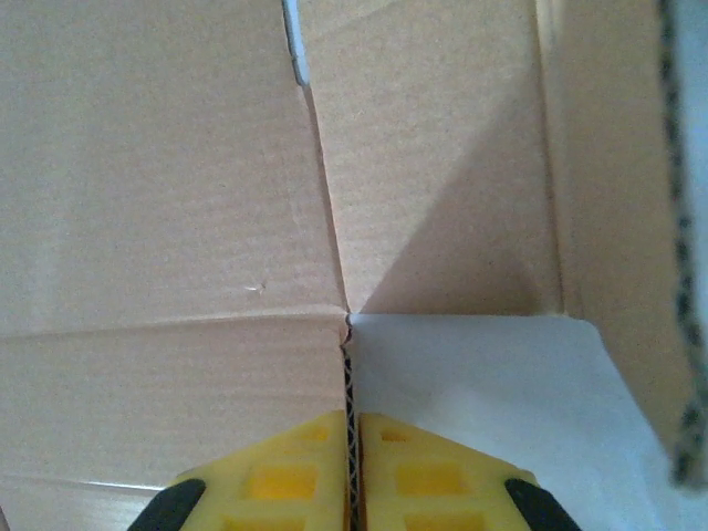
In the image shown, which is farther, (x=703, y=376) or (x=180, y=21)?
(x=180, y=21)

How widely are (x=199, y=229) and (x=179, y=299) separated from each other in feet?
0.073

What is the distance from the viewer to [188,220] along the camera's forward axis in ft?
0.393

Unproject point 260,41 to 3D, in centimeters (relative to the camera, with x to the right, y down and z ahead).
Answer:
(-2.2, -5.5, 10.3)

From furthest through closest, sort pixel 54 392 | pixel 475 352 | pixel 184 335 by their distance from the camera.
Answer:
1. pixel 54 392
2. pixel 184 335
3. pixel 475 352

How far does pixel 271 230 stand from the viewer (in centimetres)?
11.2

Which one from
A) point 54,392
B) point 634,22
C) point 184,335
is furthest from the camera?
point 54,392

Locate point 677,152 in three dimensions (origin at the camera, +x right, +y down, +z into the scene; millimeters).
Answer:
(61, -22, 81)

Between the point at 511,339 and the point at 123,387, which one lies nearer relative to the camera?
the point at 511,339

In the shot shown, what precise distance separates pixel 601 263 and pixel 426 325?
40 millimetres

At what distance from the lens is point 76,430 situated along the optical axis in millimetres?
152

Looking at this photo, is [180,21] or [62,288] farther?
[62,288]

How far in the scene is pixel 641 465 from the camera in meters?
0.094

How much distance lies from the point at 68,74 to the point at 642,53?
0.144 meters

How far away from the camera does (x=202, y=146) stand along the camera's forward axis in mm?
114

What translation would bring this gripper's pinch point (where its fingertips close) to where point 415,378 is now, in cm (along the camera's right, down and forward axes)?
(1.4, -0.9, 1.4)

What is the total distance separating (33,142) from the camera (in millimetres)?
133

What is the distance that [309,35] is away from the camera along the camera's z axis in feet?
0.326

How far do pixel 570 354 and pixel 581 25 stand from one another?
66 millimetres

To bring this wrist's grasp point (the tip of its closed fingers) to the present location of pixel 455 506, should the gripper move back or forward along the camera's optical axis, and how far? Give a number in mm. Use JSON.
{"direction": "back", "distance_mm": 35}

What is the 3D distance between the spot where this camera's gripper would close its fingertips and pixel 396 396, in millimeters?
20

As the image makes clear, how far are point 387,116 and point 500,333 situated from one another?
0.055m

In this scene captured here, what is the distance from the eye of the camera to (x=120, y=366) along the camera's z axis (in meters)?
0.139

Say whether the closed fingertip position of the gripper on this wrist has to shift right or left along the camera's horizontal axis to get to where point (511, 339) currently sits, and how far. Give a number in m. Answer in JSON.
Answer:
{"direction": "right", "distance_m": 0.035}

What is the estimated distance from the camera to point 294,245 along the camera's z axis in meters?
0.111

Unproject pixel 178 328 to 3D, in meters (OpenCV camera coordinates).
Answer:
(-0.052, 0.017, 0.128)
